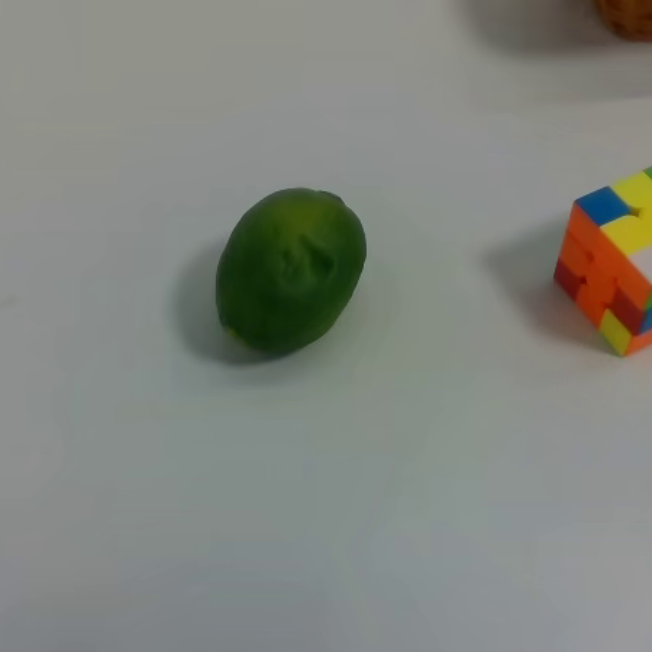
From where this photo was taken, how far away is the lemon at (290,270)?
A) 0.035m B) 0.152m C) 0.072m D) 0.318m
D
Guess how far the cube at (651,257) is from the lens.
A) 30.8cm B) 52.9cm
A
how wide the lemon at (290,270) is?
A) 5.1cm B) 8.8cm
A
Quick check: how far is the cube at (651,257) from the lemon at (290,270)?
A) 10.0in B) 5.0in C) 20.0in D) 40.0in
B
